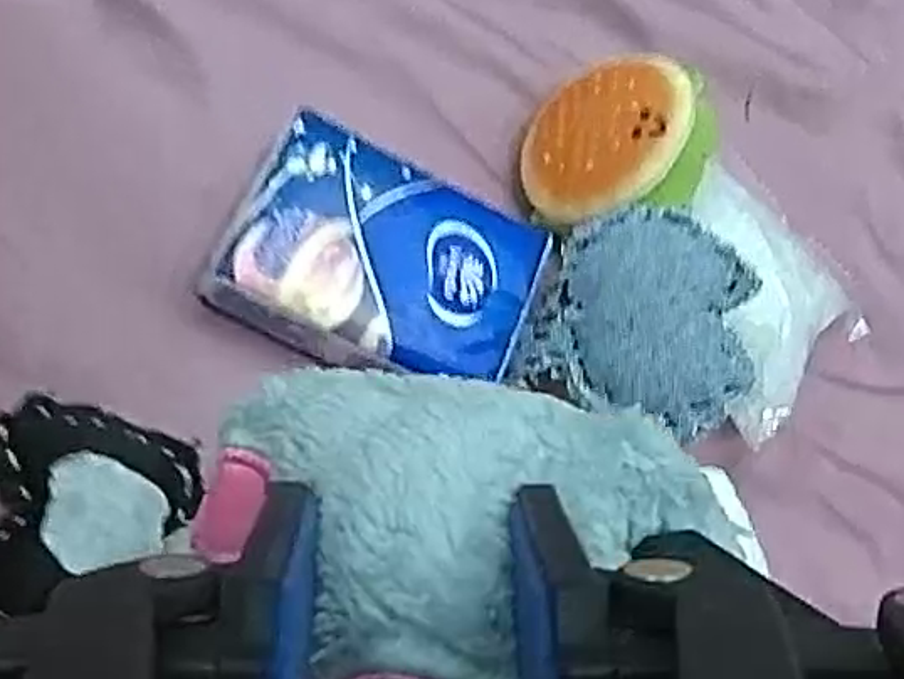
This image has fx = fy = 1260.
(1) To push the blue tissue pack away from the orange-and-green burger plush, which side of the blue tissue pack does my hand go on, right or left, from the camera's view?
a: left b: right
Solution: b
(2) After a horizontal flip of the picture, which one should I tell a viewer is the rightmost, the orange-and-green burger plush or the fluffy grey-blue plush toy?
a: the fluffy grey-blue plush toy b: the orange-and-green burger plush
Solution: a
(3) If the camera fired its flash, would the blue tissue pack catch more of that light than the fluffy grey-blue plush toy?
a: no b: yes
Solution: a
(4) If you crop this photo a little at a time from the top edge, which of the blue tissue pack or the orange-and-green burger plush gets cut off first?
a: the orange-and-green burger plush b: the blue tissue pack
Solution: a
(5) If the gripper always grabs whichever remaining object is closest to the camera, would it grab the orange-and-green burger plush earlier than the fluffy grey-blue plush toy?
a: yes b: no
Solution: b
